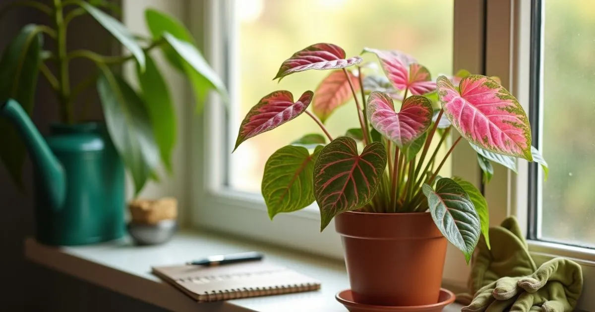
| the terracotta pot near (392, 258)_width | 0.15 m |
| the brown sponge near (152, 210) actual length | 0.08 m |
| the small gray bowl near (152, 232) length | 0.08 m |
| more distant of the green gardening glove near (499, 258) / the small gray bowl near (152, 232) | The small gray bowl |
